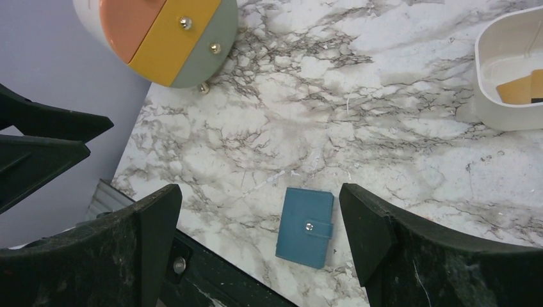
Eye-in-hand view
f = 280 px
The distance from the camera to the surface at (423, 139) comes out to 35.9 centimeters.
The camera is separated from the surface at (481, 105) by 29.9 centimeters.
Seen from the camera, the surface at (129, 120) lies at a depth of 73.3 centimeters.
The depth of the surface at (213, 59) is 54.7 centimeters.
